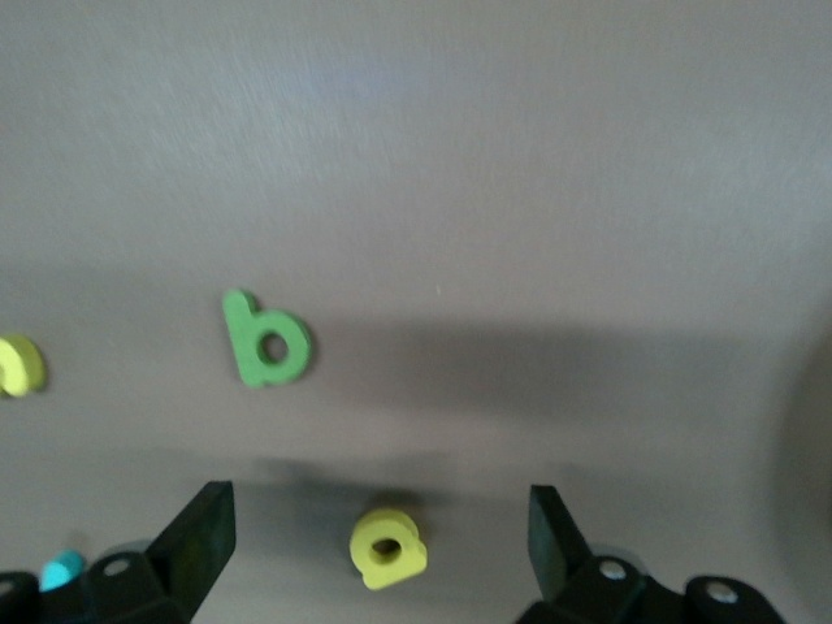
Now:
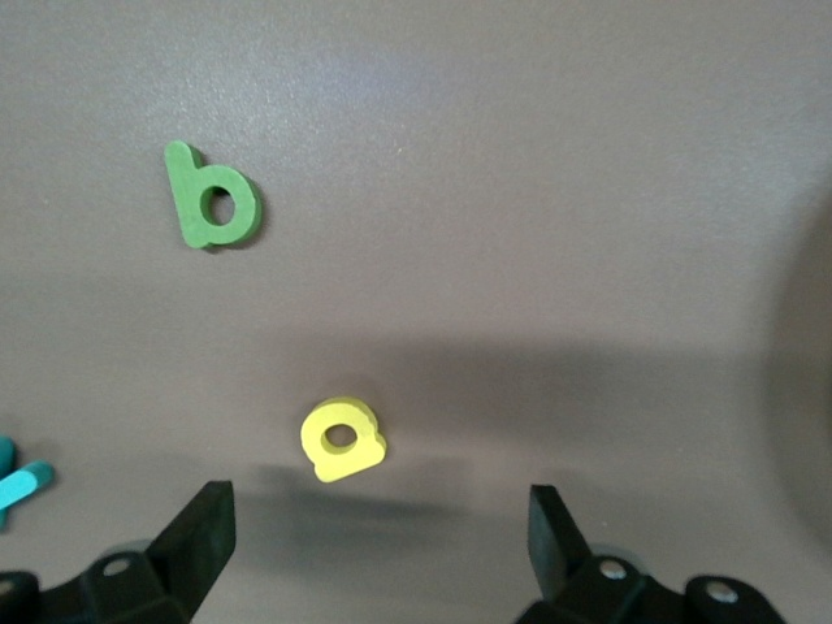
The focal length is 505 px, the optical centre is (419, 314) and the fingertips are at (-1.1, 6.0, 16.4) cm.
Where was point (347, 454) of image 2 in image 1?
[392, 566]
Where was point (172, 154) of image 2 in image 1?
[230, 302]
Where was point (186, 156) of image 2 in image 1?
[243, 305]
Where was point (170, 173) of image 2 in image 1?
[228, 319]
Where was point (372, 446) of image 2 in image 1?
[415, 557]
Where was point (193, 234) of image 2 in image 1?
[248, 373]
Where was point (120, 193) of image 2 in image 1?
[181, 333]
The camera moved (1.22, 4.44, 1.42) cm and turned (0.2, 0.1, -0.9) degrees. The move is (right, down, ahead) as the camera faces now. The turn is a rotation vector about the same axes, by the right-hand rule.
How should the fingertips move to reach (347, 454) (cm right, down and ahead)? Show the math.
In image 1: (392, 566)
Lens distortion: small
With the camera's turn undone = (392, 566) rotated by (-0.2, -0.1, 0.9) degrees = (387, 568)
Disparity in y = 568 − 454 = 114 px
Pixels from centre = 568 − 314 = 254 px
Depth = (focal length × move down − pixels from centre × move ahead) / disparity = (505 × 4.44 − 254 × 1.42) / 114 = (2242.2 − 360.68) / 114 = 1881.52 / 114 = 16.5 cm
Right of the camera = (x − centre x) × depth / focal length = (347 − 419) × 16.5 / 505 = -2.4 cm
Down from the camera = (y − centre y) × depth / focal length = (454 − 314) × 16.5 / 505 = 4.6 cm
Offset = (right, down, depth) − fingertips = (-2.4, 4.6, 16.5) − (-1.1, 6.0, 16.4) = (-1.3, -1.4, 0.1) cm
If I closed now, would that point be between the fingertips? maybe
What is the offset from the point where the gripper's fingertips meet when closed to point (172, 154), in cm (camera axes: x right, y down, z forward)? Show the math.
In image 1: (230, 302)
Lens distortion: small
With the camera's turn undone = (230, 302) rotated by (-0.2, -0.1, 0.9) degrees = (229, 301)
Disparity in y = 301 − 154 = 147 px
Pixels from centre = 301 − 314 = -13 px
Depth = (focal length × move down − pixels from centre × move ahead) / disparity = (505 × 4.44 − (-13) × 1.42) / 147 = (2242.2 − (-18.46)) / 147 = 2260.66 / 147 = 15.4 cm
Right of the camera = (x − centre x) × depth / focal length = (172 − 419) × 15.4 / 505 = -7.5 cm
Down from the camera = (y − centre y) × depth / focal length = (154 − 314) × 15.4 / 505 = -4.9 cm
Offset = (right, down, depth) − fingertips = (-7.5, -4.9, 15.4) − (-1.1, 6.0, 16.4) = (-6.4, -10.9, -1.0) cm
If I closed now, would that point be between the fingertips? no
